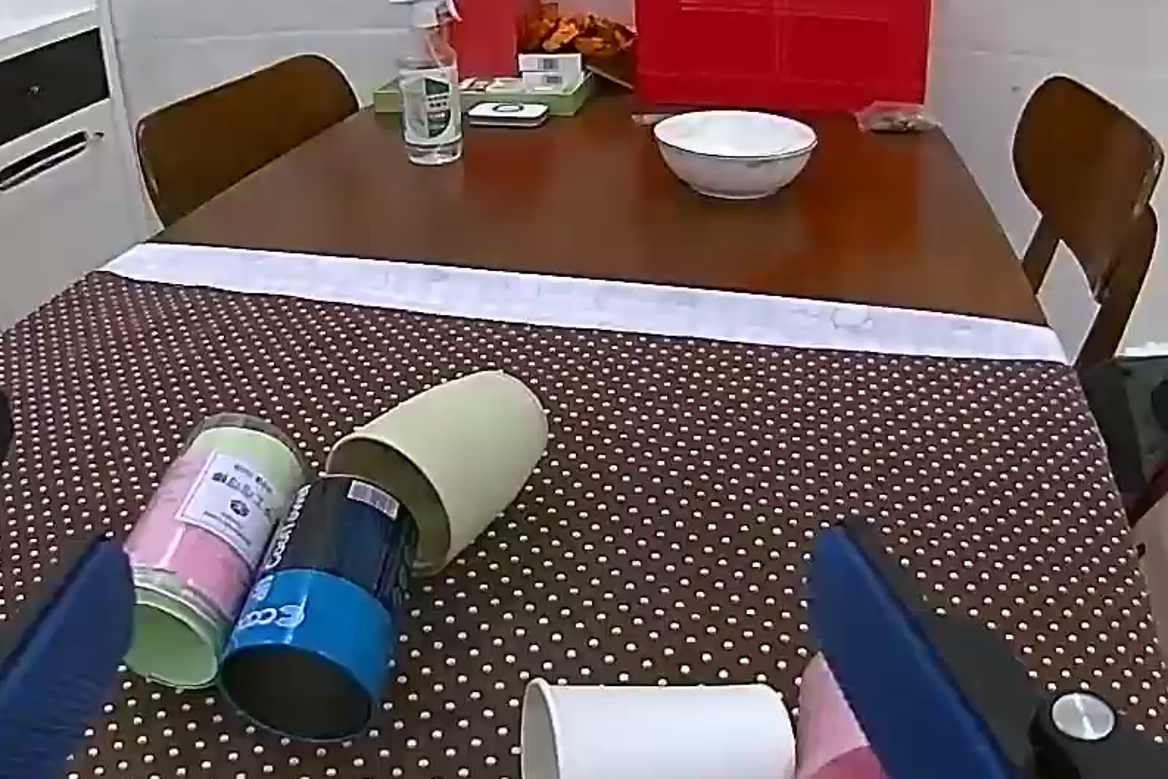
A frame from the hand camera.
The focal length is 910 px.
- the blue-black can at pixel 312,648 real width: 61 millimetres
- distance between the blue-black can at pixel 312,648 and the white paper cup at pixel 623,767: 122 millimetres
